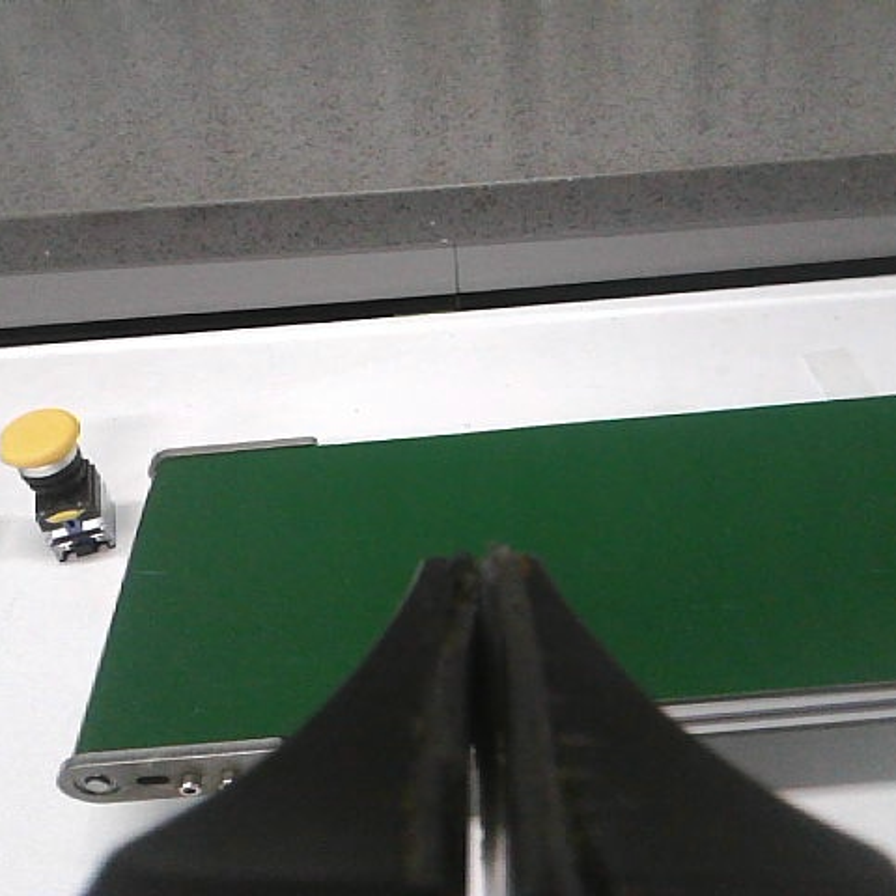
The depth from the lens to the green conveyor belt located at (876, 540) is 375 mm.
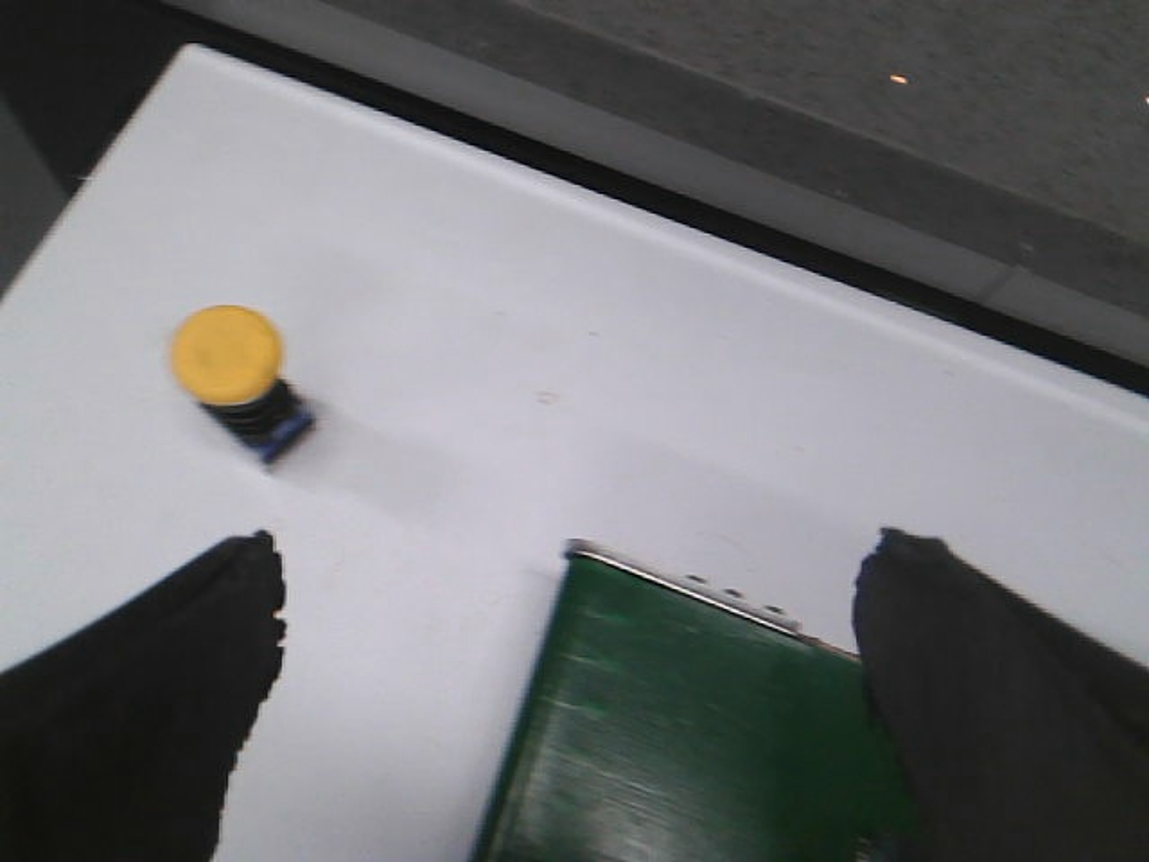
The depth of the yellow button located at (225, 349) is 304 mm.
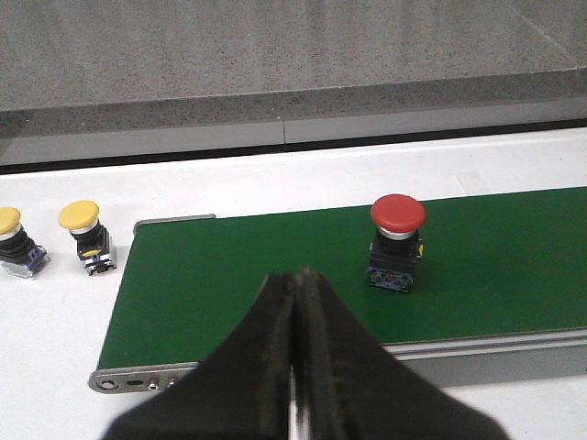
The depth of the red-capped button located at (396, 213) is 327 mm.
